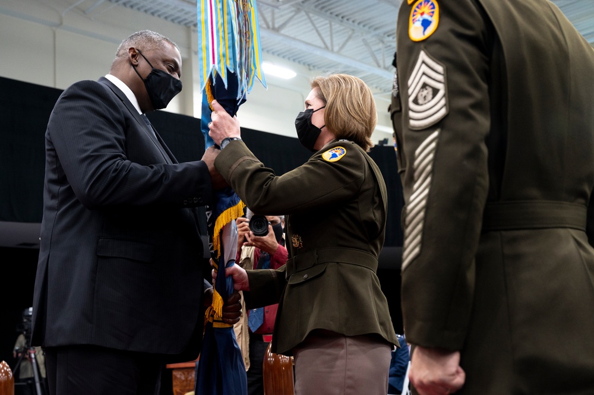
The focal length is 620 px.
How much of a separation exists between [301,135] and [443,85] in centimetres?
115

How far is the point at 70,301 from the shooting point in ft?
5.24

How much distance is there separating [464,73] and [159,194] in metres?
0.94

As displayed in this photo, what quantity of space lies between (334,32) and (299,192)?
9449 millimetres

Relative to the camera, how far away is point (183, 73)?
9953 mm

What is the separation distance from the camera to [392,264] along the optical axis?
11438mm

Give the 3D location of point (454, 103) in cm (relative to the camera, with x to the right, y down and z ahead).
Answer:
(26, -15, 101)

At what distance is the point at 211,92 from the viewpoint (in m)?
1.96

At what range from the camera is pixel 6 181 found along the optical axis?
5688 millimetres

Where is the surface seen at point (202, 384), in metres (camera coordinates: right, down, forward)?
(-0.29, 0.57, 1.91)

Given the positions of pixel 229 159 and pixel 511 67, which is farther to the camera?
pixel 229 159

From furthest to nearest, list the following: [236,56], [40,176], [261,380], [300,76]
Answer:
[300,76]
[40,176]
[261,380]
[236,56]

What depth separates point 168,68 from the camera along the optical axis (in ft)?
6.73

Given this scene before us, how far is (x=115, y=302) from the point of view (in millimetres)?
1611

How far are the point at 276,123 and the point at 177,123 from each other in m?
4.50

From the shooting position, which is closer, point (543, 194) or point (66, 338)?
point (543, 194)

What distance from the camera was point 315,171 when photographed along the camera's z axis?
1.78m

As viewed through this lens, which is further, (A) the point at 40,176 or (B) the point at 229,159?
(A) the point at 40,176

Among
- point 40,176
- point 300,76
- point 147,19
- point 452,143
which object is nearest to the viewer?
point 452,143

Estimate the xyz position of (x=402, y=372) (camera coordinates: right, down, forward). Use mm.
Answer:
(992, 1649, 5832)

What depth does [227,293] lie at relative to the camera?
1.94m

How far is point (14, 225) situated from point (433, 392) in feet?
24.1

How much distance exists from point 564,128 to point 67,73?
8827 mm
